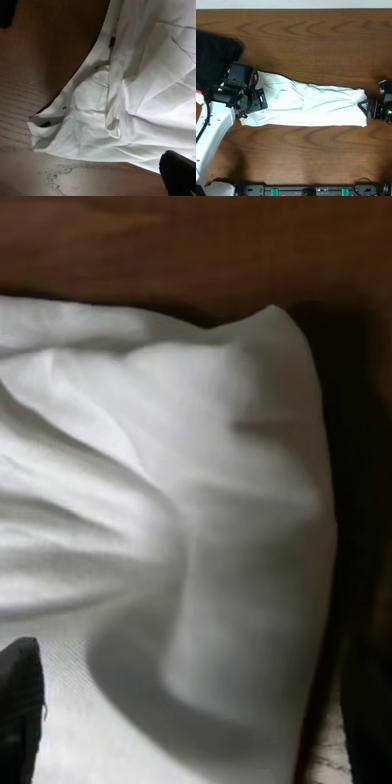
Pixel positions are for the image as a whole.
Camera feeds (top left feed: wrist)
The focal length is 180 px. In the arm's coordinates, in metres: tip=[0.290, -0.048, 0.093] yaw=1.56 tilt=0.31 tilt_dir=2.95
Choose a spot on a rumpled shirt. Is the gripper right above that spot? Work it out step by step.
Rumpled shirt: at (164, 98)
Spot straight below the gripper: (72, 114)
Offset right in the picture ≈ 0.100 m
Offset up in the picture ≈ 0.020 m
Picture right, in the arm's axes = (cos(yaw), sin(yaw)) = (cos(1.56), sin(1.56)) = (0.011, 1.000)
Picture up, in the arm's axes = (-sin(yaw), cos(yaw)) = (-1.000, 0.011)
Move = offset right × picture right + offset up × picture up = 0.100 × (0.011, 1.000) + 0.020 × (-1.000, 0.011) = (-0.019, 0.100) m
New position = tip + move = (0.290, -0.048) + (-0.019, 0.100) = (0.271, 0.052) m
Distance to move = √((-0.019)² + 0.100²) = 0.102 m
Lined up (within 0.02 m)? 0.102 ≥ 0.02, so no
